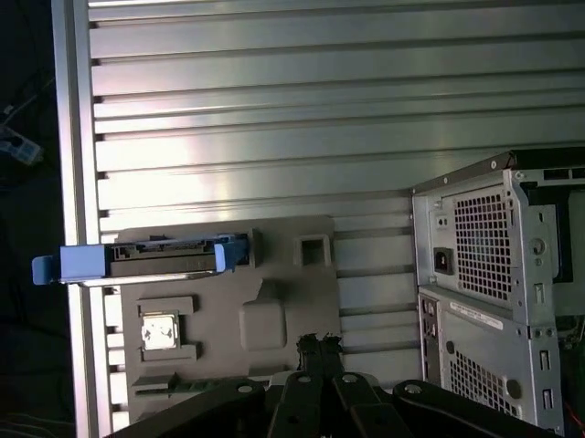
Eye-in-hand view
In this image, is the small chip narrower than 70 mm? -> yep
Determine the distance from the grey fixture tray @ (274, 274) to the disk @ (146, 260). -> About 167 mm apart.
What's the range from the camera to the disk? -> It's roughly 215 mm from the lens.
